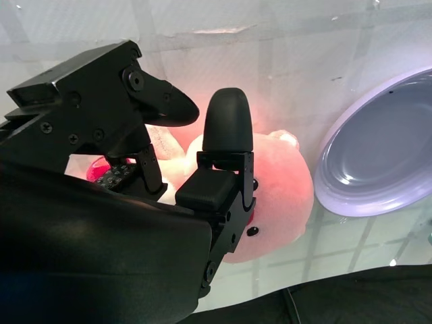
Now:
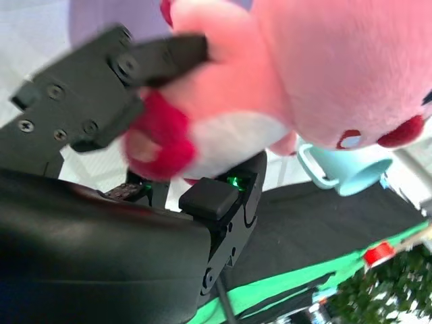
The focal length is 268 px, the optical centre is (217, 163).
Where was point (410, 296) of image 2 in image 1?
out of view
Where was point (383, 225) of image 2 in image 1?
out of view
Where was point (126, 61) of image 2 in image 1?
moved
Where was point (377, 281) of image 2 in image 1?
out of view
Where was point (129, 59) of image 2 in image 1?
moved
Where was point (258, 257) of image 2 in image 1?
out of view
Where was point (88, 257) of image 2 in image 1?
on the gripper
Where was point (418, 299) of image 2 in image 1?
out of view
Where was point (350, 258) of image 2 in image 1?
out of view
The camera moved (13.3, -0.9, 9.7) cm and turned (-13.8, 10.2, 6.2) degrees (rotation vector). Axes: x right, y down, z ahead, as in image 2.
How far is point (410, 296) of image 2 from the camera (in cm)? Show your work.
Same point in image 1: out of view, so can't triangulate
Depth by eye ≈ 369.8 cm
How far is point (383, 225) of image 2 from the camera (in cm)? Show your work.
Same point in image 1: out of view, so can't triangulate
Depth by eye ≈ 80.3 cm
